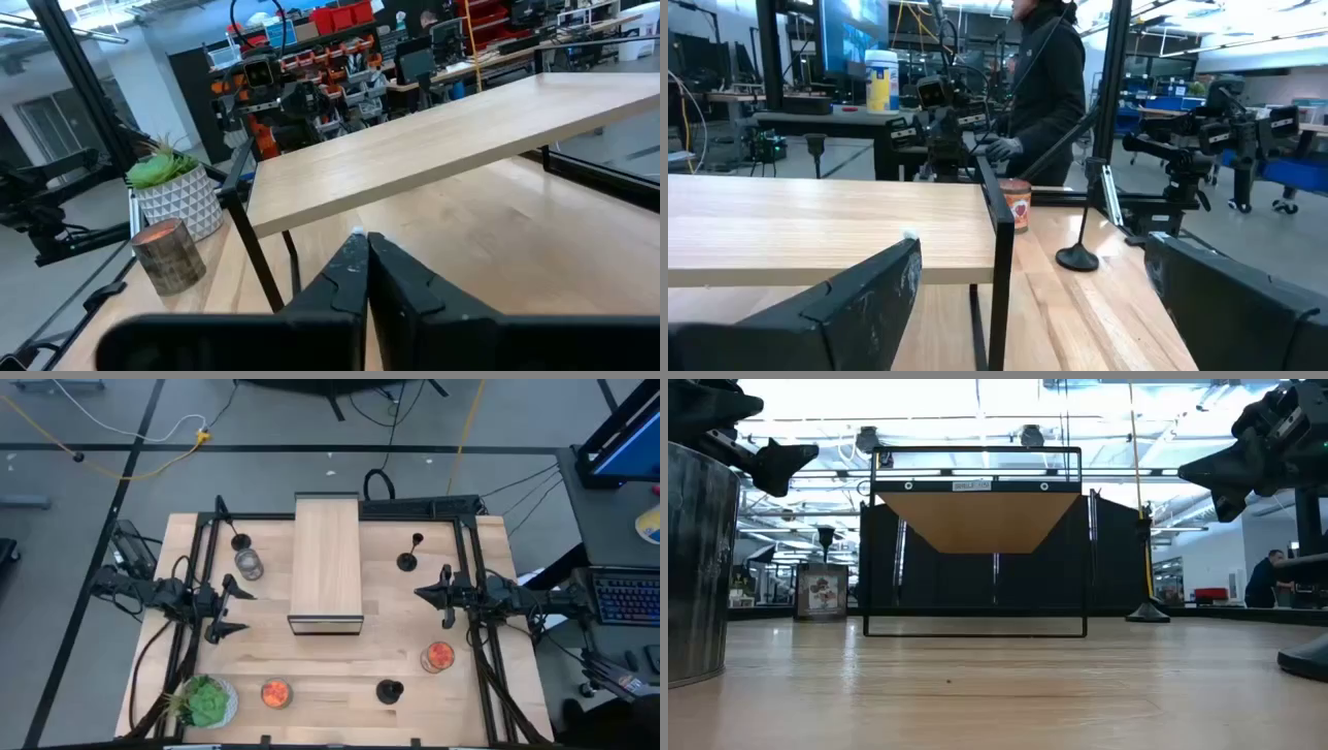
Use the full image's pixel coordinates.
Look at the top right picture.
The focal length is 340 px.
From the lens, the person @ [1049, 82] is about 88 cm away.
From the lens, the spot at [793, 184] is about 34 cm away.
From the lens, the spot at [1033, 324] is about 38 cm away.
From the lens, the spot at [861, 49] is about 118 cm away.
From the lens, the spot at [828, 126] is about 103 cm away.
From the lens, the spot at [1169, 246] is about 9 cm away.
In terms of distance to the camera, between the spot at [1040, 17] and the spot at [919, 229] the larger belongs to the spot at [1040, 17].
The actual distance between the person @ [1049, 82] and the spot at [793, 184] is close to 69 cm.
